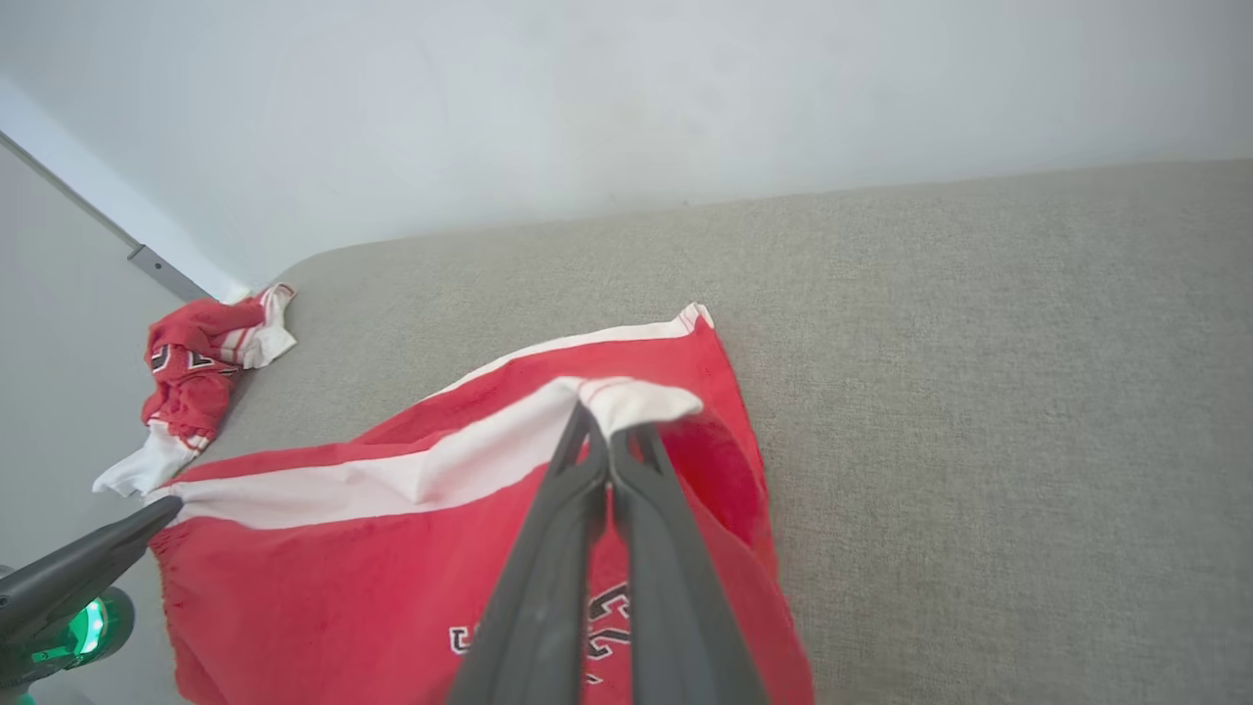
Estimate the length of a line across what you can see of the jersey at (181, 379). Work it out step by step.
Physical size ≈ 9.7 cm
Endpoints: (145, 349), (225, 416)
Size in the image = √((225 - 145)² + (416 - 349)²) = 104 px
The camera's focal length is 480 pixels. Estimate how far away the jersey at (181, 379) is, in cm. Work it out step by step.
Depth = focal length × physical size / size in the image = 480 × 9.7 / 104 = 44.8 cm
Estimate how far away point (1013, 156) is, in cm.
42.2
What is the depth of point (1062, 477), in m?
0.20
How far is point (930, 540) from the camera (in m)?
0.20
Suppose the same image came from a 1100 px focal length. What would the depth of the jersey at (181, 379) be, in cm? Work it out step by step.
Depth = focal length × physical size / size in the image = 1100 × 9.7 / 104 = 102.6 cm
